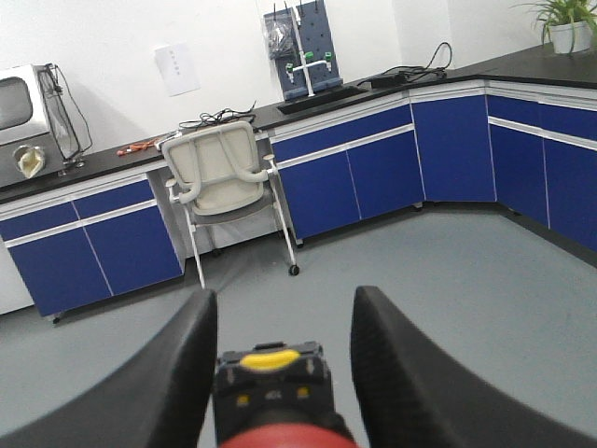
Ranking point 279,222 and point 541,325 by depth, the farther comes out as point 279,222.
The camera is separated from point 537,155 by 6.5 feet.
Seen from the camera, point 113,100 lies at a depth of 9.6 feet.
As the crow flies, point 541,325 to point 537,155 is 2.5 feet.
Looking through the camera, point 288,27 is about 9.4 feet away.
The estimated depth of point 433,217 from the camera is 8.5 feet.
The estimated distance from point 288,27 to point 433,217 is 4.7 feet.
